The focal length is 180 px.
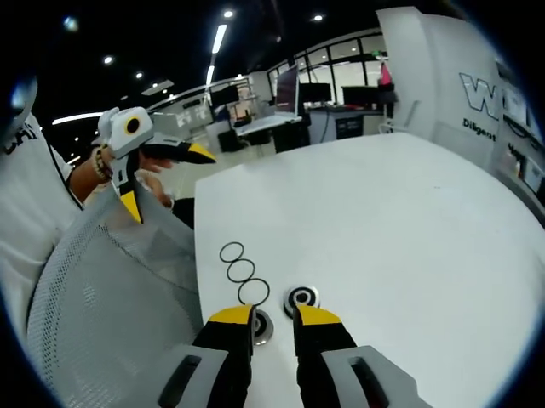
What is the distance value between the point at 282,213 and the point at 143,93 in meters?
5.204

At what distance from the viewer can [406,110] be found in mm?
1426

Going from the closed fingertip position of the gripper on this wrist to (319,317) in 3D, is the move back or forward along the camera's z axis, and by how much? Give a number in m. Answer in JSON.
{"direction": "back", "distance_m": 0.043}

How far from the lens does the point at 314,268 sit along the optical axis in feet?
0.783

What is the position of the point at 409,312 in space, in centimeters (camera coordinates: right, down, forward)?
(16.4, 11.7, 15.1)

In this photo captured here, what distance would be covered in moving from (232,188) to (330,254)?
33.3 centimetres

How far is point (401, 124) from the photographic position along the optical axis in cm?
160.5

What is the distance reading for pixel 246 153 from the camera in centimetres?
338.7

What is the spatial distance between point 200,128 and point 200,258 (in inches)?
224.04

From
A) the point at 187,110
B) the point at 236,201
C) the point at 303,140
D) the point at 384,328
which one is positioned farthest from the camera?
the point at 187,110

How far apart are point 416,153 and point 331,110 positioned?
5.399 ft

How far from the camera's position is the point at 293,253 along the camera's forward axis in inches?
10.48

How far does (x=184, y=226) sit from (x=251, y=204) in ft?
0.515

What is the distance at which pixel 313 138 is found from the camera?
214.0 centimetres

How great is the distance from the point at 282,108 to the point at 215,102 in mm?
3117

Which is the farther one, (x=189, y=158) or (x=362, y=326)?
(x=189, y=158)

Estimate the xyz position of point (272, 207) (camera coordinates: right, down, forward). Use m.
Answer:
(-0.006, -0.018, 0.372)

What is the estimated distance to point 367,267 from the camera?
22.0 centimetres

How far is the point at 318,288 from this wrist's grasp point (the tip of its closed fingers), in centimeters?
10.5

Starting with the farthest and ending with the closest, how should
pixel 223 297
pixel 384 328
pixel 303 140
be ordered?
pixel 303 140 → pixel 223 297 → pixel 384 328

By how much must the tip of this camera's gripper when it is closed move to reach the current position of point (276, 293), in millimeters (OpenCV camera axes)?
(-2, 37, 91)

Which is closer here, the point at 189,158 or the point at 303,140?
the point at 189,158

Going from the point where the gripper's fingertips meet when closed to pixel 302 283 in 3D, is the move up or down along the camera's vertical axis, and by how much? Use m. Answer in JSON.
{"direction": "down", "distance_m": 0.026}

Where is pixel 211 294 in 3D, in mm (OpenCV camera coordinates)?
(-89, 110, 227)

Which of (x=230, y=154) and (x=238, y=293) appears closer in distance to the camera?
(x=238, y=293)

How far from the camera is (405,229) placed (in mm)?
256

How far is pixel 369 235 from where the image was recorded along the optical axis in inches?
10.44
